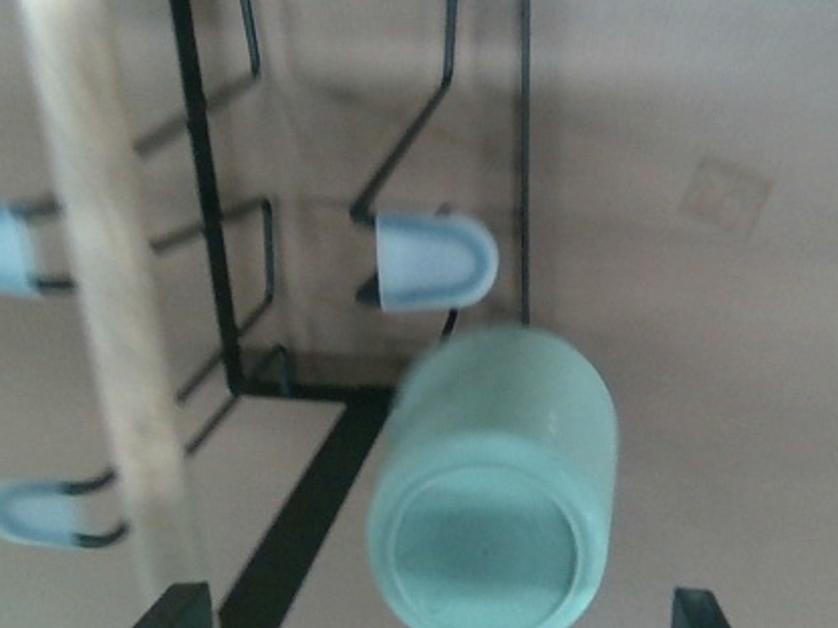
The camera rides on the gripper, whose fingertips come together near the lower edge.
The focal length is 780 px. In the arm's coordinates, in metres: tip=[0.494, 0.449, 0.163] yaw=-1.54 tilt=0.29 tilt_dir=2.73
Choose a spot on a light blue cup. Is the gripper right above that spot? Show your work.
Light blue cup: pixel (494, 486)
Spot straight below the gripper: (469, 534)
Gap right in the image ≈ 0.006 m
Gap up in the image ≈ 0.014 m
Image right, in the arm's axes = (cos(yaw), sin(yaw)) = (cos(-1.54), sin(-1.54)) = (0.031, -1.000)
Image up, in the arm's axes = (-sin(yaw), cos(yaw)) = (1.000, 0.031)
Move = gap right * image right + gap up * image up = 0.006 * (0.031, -1.000) + 0.014 * (1.000, 0.031) = (0.014, -0.006) m
New position = tip + move = (0.494, 0.449) + (0.014, -0.006) = (0.508, 0.443) m
Distance to move = sqrt(0.014^2 + (-0.006)^2) = 0.015 m
Lined up (within 0.02 m)? 0.015 < 0.02, so yes
